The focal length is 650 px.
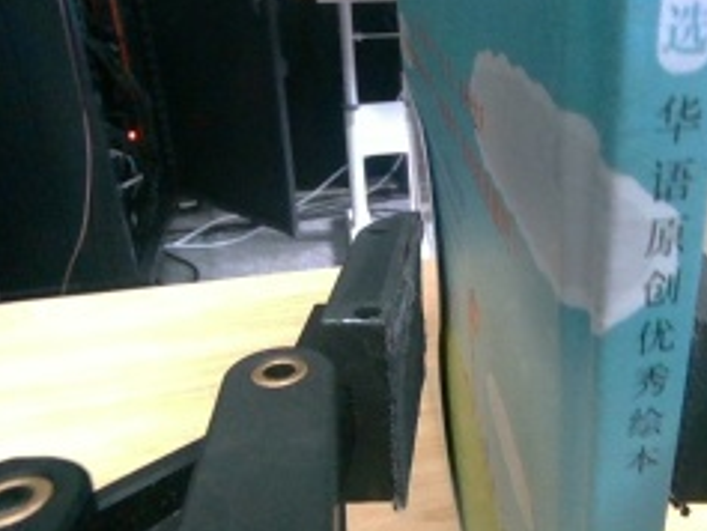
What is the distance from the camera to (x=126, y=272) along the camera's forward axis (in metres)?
1.511

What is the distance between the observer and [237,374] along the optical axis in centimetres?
7.5

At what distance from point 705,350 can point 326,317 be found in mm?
45

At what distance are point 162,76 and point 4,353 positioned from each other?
5.273 ft

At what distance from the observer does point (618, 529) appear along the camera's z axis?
5.9 centimetres

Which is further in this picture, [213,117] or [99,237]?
[213,117]

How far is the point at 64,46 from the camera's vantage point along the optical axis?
1.267m

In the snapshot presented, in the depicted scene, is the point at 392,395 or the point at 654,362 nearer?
the point at 654,362

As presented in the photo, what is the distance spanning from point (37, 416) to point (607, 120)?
0.393 m

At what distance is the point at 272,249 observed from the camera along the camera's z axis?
6.328 feet

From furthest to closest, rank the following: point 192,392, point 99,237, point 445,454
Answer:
point 99,237, point 192,392, point 445,454

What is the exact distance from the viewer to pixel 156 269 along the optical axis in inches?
68.74

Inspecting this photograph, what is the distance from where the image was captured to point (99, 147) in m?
1.385

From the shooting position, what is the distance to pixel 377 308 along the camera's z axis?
0.260 feet

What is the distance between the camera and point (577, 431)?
0.055m

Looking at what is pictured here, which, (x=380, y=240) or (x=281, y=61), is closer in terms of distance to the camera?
(x=380, y=240)

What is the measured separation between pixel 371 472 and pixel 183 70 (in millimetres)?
1864

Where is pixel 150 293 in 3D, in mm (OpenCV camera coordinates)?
(-141, 20, 490)

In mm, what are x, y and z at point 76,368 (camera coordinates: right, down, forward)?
(-162, 61, 416)

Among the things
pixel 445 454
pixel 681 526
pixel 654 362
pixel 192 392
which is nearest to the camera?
pixel 654 362

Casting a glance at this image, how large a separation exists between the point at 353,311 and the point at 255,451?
0.072 feet

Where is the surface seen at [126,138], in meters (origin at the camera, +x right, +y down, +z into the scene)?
(-0.578, -0.331, 1.787)

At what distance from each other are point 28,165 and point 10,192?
0.066 metres
